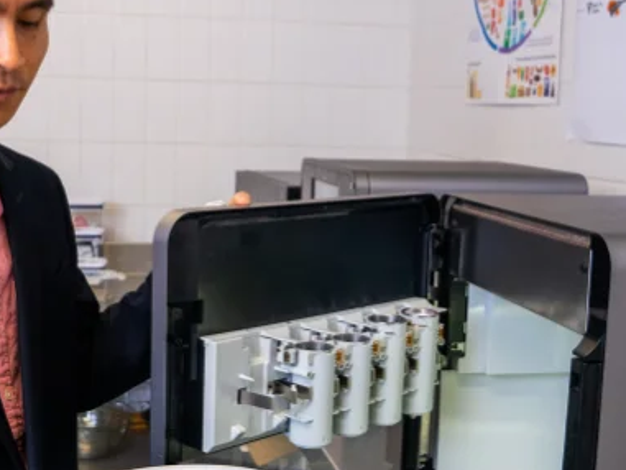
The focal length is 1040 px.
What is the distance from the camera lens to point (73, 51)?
270 cm

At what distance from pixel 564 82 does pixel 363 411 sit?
39.5 inches

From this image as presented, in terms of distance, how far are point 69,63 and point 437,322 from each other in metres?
1.87

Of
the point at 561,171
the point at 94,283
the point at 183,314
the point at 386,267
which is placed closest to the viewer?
the point at 183,314

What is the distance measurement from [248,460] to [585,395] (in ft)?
1.20

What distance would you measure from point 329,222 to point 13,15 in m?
0.36

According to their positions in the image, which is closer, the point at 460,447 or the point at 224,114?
the point at 460,447

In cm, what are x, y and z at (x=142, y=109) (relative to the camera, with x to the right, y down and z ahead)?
(-45, -33, 276)

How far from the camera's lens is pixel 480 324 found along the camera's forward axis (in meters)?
1.17

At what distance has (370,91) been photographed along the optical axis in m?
2.85

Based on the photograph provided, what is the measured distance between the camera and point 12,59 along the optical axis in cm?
92

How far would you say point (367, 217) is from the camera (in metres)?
1.08

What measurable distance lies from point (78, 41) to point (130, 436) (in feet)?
3.39

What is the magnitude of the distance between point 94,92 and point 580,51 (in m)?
1.42

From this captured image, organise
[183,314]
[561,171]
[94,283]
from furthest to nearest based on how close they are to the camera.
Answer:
[94,283], [561,171], [183,314]

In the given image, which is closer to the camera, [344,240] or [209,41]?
[344,240]

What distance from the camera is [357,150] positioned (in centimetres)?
285

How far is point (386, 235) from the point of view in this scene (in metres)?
1.11

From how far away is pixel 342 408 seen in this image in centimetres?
101

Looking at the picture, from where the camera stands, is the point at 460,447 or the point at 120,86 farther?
the point at 120,86

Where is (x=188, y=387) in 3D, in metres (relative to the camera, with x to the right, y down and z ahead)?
(-0.11, 0.13, 0.92)

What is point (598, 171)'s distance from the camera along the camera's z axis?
66.5 inches

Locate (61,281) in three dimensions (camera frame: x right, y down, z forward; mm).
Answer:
(-283, 53, 1177)
